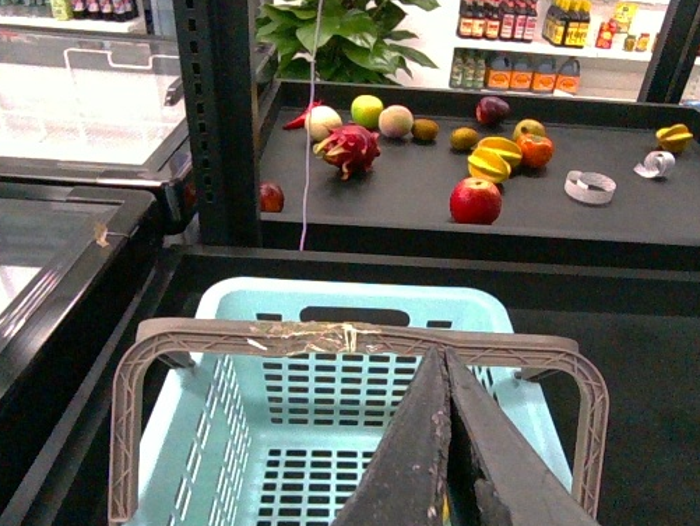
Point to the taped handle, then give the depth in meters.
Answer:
[354,336], 0.304 meters

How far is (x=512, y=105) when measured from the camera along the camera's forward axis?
1498mm

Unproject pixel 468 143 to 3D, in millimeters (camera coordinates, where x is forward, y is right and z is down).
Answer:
(1331, 287, -288)

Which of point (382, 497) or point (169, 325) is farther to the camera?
point (169, 325)

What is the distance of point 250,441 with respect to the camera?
0.612 m

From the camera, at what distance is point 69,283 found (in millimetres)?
602

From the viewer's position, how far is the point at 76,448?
0.541 m

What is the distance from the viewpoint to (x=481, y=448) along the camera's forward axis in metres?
0.071

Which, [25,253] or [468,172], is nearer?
[25,253]

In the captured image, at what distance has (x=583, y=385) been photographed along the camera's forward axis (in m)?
0.323

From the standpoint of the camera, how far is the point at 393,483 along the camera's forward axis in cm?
6.6

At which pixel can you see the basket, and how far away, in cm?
[354,308], 54.6 cm

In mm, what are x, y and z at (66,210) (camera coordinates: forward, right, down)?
(734, -364, -68)

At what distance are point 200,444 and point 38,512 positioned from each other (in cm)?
16.8

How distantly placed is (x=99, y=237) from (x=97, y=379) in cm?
16.5

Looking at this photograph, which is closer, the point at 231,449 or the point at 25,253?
the point at 231,449

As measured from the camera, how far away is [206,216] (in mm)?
812

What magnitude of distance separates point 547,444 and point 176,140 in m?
0.743

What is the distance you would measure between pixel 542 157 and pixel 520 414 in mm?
957
